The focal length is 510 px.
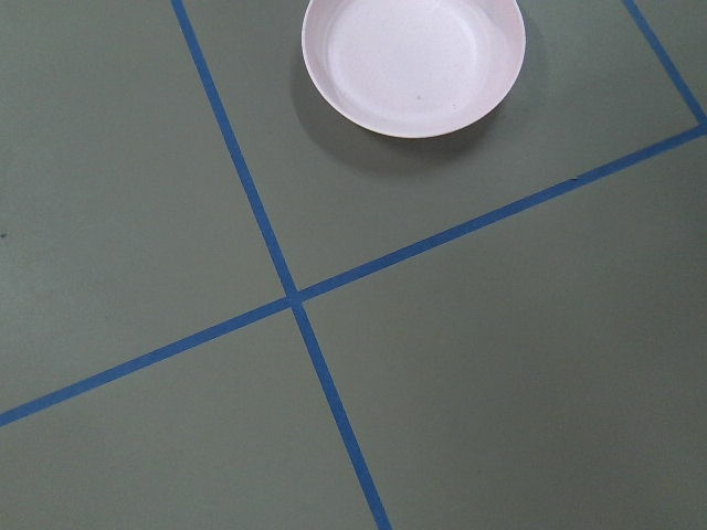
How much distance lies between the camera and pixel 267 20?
0.498 m

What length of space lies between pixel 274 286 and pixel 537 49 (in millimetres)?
332

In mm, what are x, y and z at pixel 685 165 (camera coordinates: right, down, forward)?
(296, -91, 456)

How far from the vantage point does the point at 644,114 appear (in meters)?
0.468

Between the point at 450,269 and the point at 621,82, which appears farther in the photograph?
the point at 621,82

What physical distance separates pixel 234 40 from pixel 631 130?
380mm

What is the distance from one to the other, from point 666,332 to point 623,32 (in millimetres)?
285

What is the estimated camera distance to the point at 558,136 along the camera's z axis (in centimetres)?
46.5

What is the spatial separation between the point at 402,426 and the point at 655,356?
0.216 m

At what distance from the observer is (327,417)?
416 mm

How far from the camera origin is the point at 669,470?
1.317 feet

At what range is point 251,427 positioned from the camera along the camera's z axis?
0.416 metres

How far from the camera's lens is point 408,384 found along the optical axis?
421 millimetres

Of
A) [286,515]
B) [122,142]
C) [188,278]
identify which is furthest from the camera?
[122,142]

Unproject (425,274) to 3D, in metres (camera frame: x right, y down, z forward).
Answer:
(0.062, 0.006, 0.440)

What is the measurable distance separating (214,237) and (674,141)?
42.2cm

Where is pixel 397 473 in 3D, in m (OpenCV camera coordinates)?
(0.035, 0.163, 0.406)

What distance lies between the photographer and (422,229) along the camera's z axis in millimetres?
449

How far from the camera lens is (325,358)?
427 millimetres

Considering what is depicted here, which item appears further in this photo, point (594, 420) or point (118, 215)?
point (118, 215)

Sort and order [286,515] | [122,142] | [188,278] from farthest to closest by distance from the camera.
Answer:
[122,142], [188,278], [286,515]

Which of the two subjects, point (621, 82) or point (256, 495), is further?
point (621, 82)

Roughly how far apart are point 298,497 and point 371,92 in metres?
0.356
